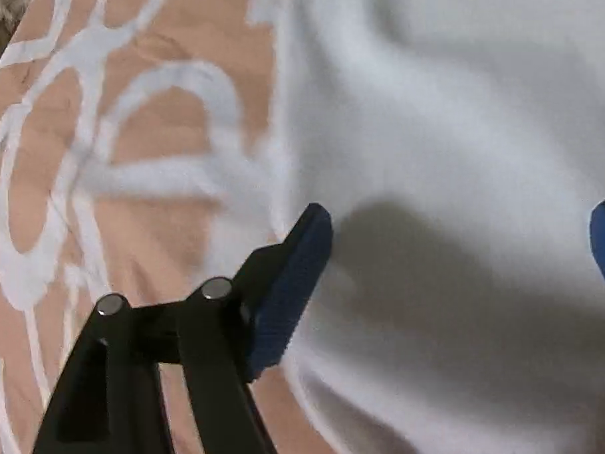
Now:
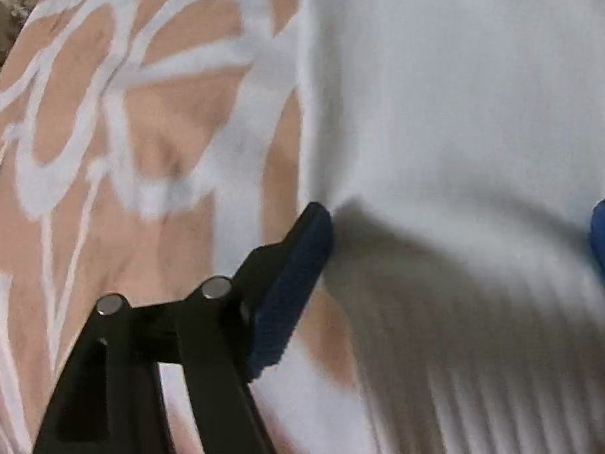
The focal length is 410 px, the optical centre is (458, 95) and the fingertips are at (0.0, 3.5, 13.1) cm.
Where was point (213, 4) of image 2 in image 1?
[179, 99]
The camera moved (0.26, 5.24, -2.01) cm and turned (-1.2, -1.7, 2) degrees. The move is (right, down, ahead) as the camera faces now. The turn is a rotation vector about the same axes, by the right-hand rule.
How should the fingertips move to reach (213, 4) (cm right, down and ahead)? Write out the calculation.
Same point in image 1: (179, 99)
Lens distortion: too large to triangulate
Depth ~ 19.0 cm
Right of the camera ~ -13.4 cm
Down from the camera ~ -4.9 cm
From the fingertips = (right, down, depth) - fingertips = (-13.4, -4.9, 19.0) - (0.0, 3.5, 13.1) = (-13.4, -8.4, 5.9) cm
Between the fingers? no
